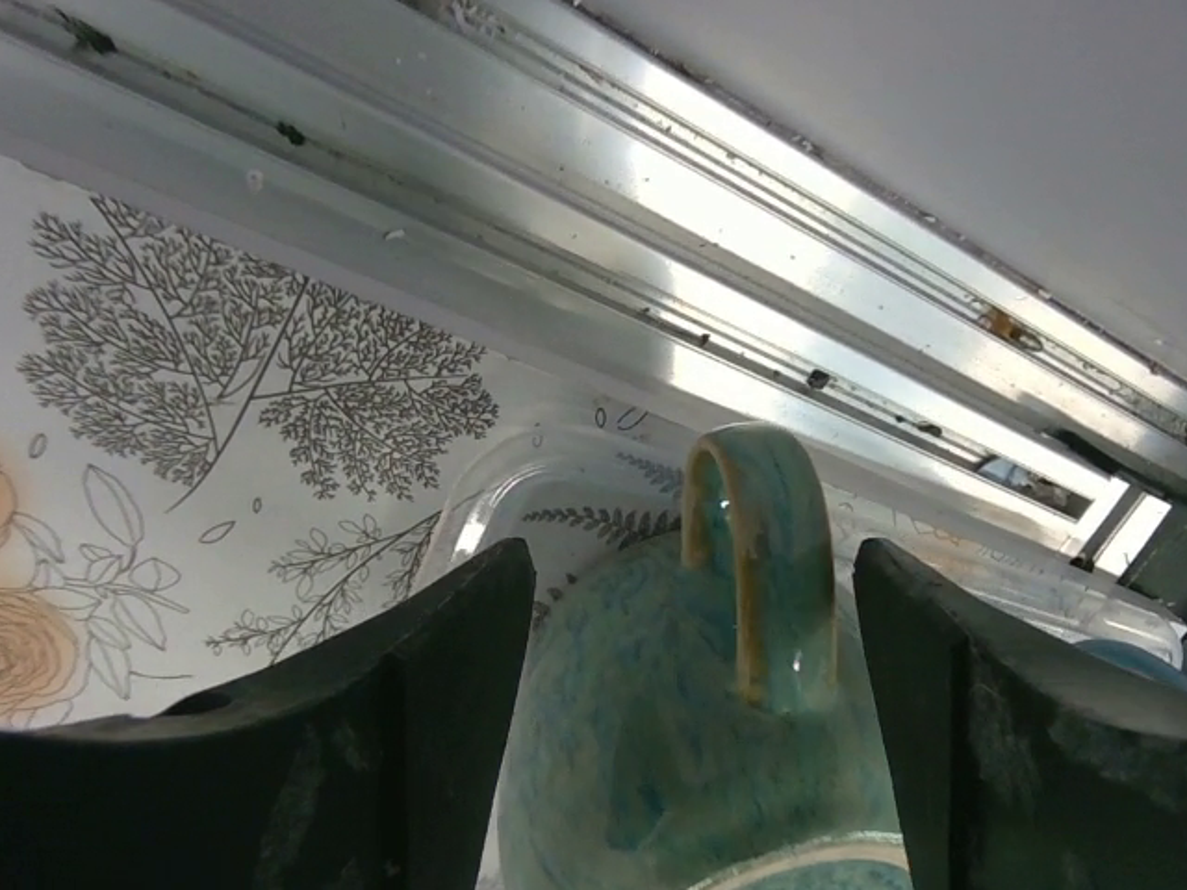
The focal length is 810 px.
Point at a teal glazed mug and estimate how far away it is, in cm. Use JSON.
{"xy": [698, 777], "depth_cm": 14.2}
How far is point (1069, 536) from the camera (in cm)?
27.9
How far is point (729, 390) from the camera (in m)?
0.22
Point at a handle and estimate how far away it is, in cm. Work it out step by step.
Location: (757, 529)
Edges: (744, 423), (770, 709)
Apparent size = √((770 − 744)² + (709 − 423)²) = 287 px
Physical size ≈ 5.4 cm
Distance = focal length × physical size / apparent size = 810 × 5.4 / 287 = 15.2 cm
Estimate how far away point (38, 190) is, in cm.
14.4
